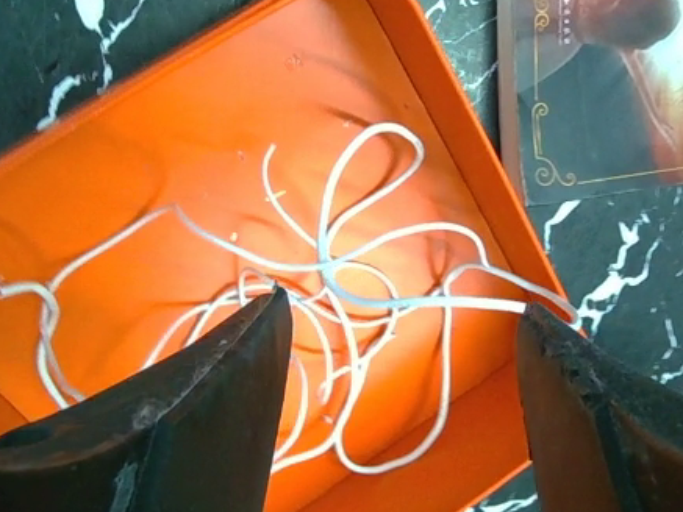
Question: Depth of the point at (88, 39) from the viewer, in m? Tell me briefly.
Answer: From the viewpoint of this photo, the point at (88, 39) is 0.223 metres away.

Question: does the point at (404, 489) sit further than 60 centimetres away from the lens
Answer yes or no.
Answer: no

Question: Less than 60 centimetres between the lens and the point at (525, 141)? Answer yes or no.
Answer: yes

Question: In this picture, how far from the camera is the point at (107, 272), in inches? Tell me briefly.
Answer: The point at (107, 272) appears at a camera distance of 9.7 inches.

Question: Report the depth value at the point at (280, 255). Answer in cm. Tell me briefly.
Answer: Measured from the camera, the point at (280, 255) is 25.9 centimetres away.

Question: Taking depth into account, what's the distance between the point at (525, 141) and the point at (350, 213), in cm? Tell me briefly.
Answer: The point at (525, 141) and the point at (350, 213) are 7.2 centimetres apart.

